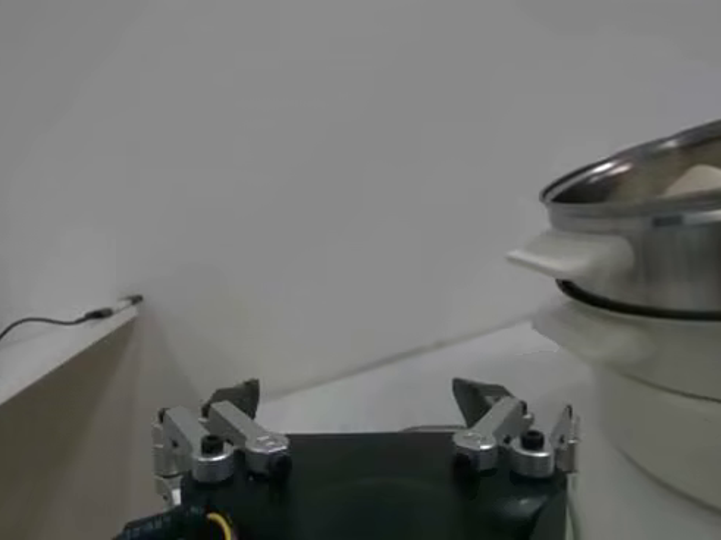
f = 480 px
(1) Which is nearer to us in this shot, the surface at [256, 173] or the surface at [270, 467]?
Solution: surface at [270, 467]
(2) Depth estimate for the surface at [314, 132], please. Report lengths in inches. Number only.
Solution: 26.3
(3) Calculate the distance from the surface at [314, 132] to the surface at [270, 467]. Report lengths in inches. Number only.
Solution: 22.7
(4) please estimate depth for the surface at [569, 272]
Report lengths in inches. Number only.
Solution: 11.8
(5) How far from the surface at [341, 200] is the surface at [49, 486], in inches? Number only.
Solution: 27.3
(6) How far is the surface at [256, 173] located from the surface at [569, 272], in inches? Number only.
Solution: 19.2
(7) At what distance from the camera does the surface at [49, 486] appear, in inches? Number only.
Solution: 30.7
